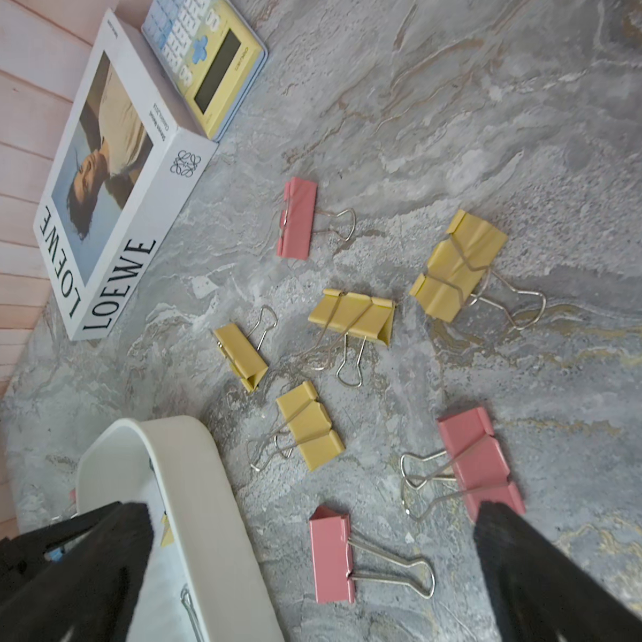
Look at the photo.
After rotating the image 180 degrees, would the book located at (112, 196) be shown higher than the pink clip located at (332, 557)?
no

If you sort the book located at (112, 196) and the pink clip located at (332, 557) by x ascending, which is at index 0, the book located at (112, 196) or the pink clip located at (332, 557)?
the book

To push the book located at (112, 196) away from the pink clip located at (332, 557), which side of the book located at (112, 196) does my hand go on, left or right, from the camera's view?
right

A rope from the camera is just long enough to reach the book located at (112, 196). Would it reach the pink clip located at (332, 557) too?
yes

